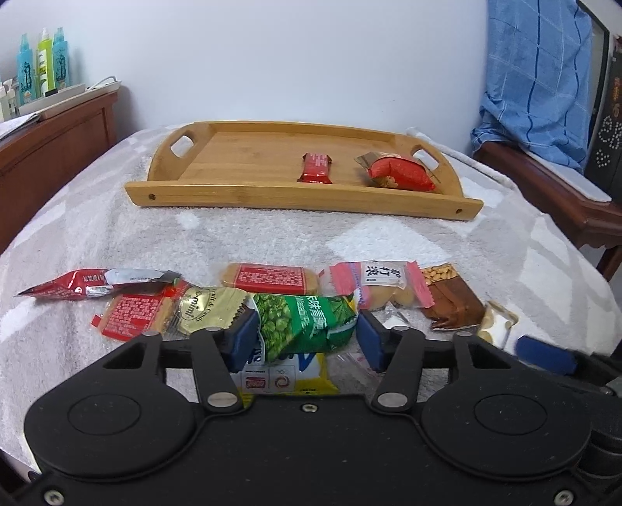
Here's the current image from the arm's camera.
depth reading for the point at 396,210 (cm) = 28.2
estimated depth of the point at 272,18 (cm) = 50.9
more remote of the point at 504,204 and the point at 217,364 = point at 504,204
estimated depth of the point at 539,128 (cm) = 55.5
